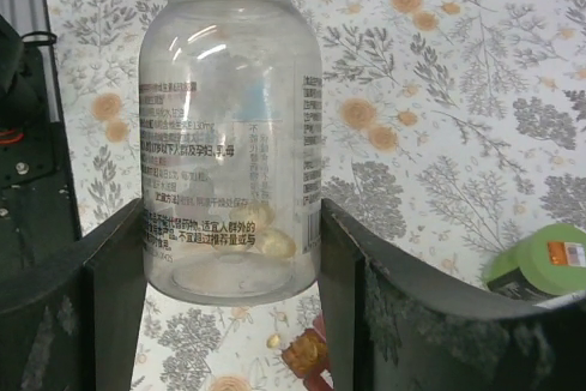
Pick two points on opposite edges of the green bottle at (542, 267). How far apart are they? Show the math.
Physical size ≈ 5.2 cm
Endpoints: (534, 232), (550, 297)
Size in the image = sqrt((550 - 534)^2 + (297 - 232)^2) = 67 px
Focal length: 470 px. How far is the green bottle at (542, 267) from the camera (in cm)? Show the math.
Distance from the camera = focal length * physical size / size in the image = 470 * 5.2 / 67 = 36.5 cm
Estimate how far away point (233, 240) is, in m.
0.11
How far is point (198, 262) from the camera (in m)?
0.11
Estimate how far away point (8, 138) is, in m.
0.57
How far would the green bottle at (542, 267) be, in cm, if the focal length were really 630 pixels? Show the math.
Distance from the camera = focal length * physical size / size in the image = 630 * 5.2 / 67 = 48.9 cm
